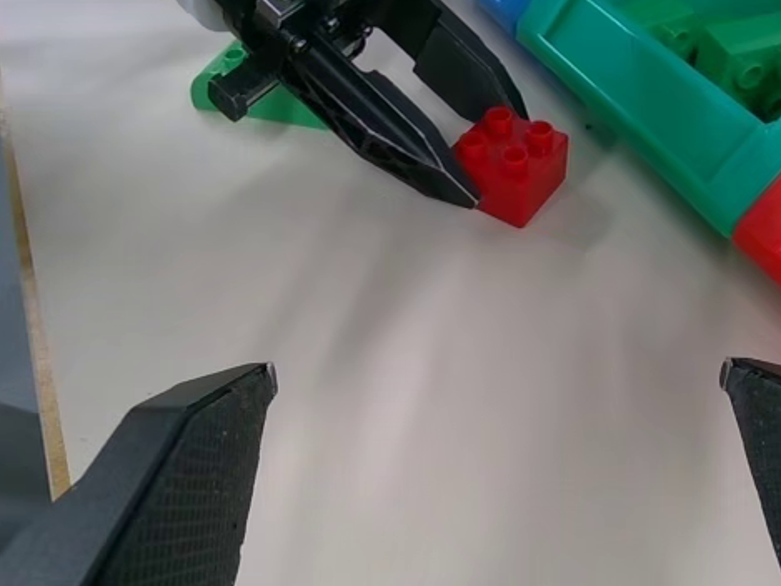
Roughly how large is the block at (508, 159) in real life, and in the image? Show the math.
True span ≈ 3.5 cm
Endpoints: (472, 128), (550, 195)
Apparent span = √((550 - 472)² + (195 - 128)²) = 103 px
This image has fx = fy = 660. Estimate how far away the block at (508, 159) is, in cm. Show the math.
Depth = focal length · true span / apparent span = 660 · 3.5 / 103 = 22.4 cm
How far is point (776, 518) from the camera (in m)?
0.087
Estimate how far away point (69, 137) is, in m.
0.267
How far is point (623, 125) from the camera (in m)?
0.211
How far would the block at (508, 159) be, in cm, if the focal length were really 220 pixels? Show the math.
Depth = focal length · true span / apparent span = 220 · 3.5 / 103 = 7.5 cm
